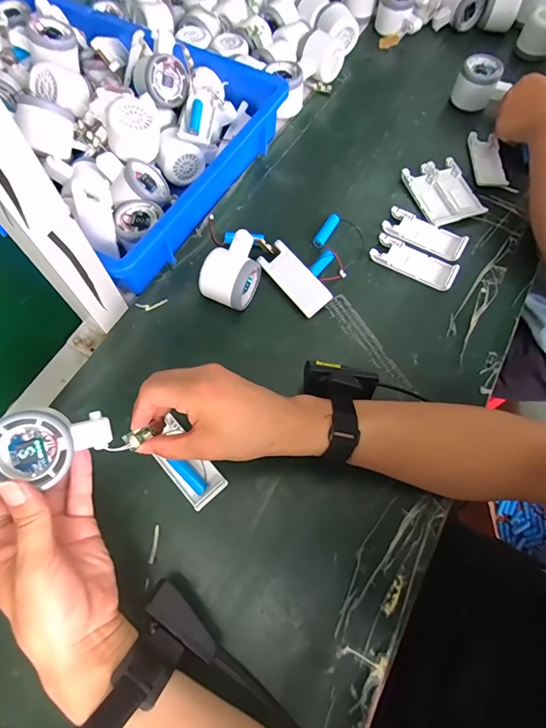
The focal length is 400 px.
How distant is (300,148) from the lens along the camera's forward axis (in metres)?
0.600

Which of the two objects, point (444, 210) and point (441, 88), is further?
point (441, 88)

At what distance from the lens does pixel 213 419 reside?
0.314 meters

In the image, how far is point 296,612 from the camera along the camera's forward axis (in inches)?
14.07

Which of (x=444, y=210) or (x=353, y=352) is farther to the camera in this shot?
(x=444, y=210)

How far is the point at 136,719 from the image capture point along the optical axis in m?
0.262

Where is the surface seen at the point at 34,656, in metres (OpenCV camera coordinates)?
(-0.156, 0.191, 0.260)

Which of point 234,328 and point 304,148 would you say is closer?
point 234,328

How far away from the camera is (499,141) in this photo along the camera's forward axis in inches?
22.53

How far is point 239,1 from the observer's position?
668 millimetres

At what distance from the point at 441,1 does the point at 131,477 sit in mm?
910

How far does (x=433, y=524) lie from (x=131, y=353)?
14.14 inches

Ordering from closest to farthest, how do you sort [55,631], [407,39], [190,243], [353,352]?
[55,631] → [353,352] → [190,243] → [407,39]

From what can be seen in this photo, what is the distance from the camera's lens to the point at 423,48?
0.691m

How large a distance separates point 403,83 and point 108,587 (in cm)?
81.0

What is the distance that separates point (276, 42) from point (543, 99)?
39.7cm

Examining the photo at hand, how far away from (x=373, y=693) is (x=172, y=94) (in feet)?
2.290

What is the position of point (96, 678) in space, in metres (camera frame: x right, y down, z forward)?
(-0.117, 0.208, 0.264)

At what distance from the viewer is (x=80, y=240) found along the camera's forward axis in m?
0.349

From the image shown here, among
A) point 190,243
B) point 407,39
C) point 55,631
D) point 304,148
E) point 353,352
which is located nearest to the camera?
point 55,631

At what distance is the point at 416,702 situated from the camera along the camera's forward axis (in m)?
0.421

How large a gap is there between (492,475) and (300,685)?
0.791 feet

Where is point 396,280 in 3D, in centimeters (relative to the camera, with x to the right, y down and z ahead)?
(15.6, -10.6, 50.2)
